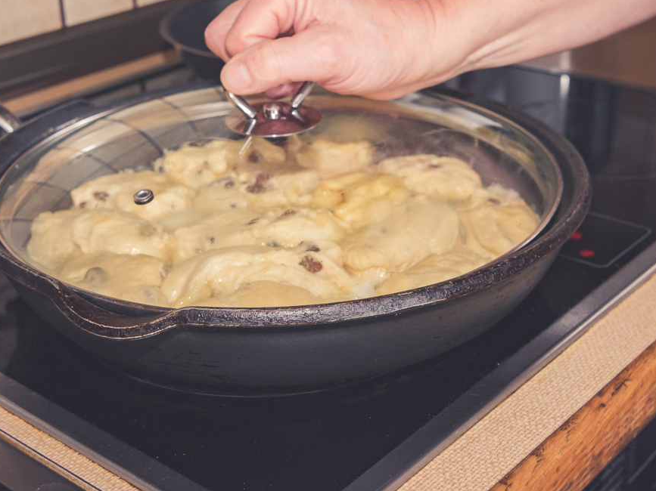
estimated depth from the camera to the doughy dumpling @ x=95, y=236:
70.0 centimetres
